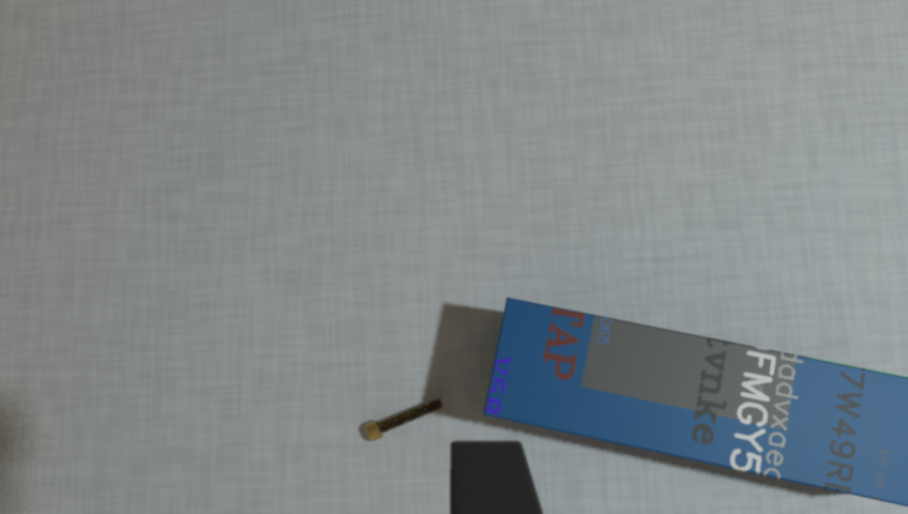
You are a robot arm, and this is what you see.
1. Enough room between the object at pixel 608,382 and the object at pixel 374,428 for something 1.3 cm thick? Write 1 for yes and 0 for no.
1
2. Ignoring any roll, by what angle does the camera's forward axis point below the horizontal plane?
79 deg
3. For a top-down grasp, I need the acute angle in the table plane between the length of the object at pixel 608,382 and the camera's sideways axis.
12 deg
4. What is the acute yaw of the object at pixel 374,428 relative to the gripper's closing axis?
22 deg
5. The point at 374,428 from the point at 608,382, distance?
12.2 cm
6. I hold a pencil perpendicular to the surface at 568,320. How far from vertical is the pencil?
0 deg
